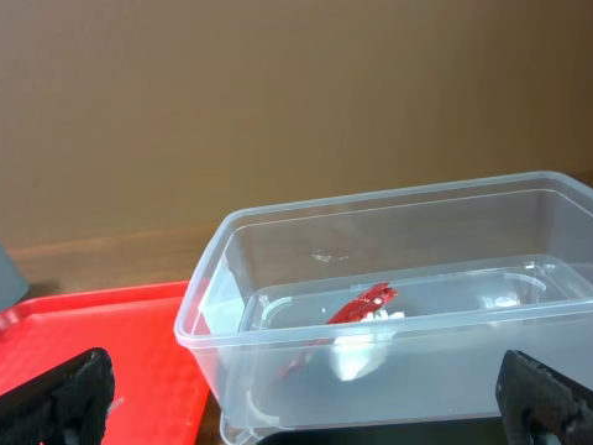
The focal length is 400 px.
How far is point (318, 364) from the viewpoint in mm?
241

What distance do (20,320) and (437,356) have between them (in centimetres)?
47.4

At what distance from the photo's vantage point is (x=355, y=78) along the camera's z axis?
0.539 metres

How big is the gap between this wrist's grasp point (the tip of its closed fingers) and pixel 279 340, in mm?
137

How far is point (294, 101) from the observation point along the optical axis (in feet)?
1.831

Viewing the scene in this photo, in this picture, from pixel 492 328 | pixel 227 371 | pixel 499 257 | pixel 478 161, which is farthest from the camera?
pixel 478 161

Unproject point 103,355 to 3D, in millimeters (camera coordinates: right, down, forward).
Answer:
(-44, 31, 93)

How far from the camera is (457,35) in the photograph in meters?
0.507

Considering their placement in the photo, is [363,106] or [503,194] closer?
[503,194]

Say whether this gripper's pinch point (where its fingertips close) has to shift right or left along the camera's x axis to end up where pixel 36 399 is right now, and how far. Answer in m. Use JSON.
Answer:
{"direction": "left", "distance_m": 0.047}

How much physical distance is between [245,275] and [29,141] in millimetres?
448

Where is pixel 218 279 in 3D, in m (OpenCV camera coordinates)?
(-0.063, 0.046, 0.326)

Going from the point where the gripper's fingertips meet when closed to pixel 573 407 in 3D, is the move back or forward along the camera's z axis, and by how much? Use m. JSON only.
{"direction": "back", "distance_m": 0.027}

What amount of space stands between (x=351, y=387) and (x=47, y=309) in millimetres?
402

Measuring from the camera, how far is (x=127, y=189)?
0.636 meters

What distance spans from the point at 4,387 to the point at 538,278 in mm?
512

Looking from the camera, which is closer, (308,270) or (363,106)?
(308,270)

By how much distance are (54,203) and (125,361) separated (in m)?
0.396

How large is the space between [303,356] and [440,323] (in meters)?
0.081

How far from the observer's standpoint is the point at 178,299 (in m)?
0.457

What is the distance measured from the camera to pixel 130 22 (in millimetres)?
526

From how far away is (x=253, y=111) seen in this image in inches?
22.33

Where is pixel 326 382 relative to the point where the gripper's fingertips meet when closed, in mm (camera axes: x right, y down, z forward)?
(17, 67, 158)

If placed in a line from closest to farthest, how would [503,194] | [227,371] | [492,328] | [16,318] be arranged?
[492,328]
[227,371]
[503,194]
[16,318]

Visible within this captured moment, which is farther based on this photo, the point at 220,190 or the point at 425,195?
the point at 220,190

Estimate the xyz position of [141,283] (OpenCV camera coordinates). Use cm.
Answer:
(-19.6, 7.7, 51.1)

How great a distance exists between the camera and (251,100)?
1.842 feet
